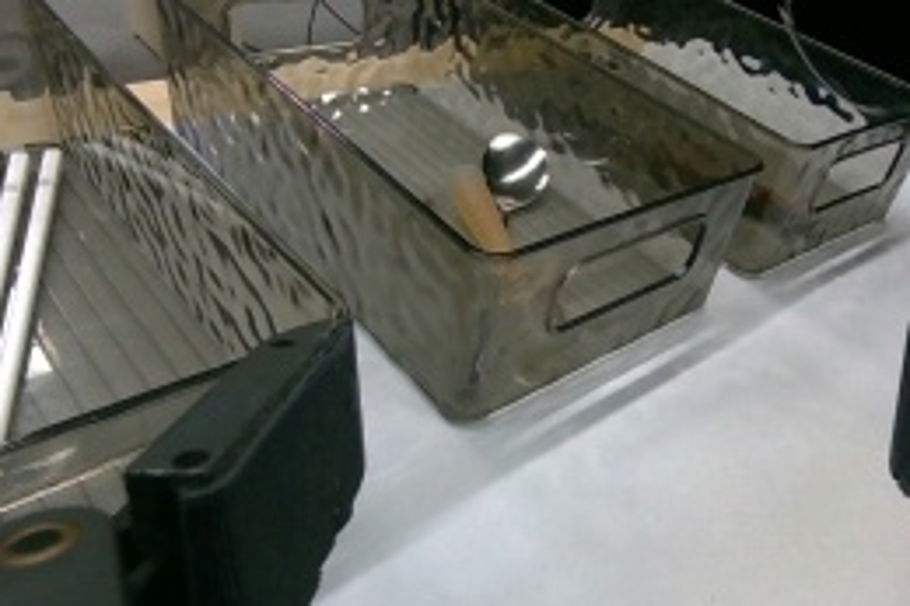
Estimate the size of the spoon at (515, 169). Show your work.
Actual span ≈ 3.7 cm
Endpoints: (498, 134), (531, 200)
Span in pixels = √((531 - 498)² + (200 - 134)²) = 74 px
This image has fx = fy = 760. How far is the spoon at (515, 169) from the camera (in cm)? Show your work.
Depth = focal length × actual span / span in pixels = 760 × 3.7 / 74 = 38.0 cm
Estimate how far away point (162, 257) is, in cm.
29.3
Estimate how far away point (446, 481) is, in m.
0.255
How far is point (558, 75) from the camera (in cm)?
39.0
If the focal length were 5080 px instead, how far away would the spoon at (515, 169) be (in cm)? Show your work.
Depth = focal length × actual span / span in pixels = 5080 × 3.7 / 74 = 254.0 cm
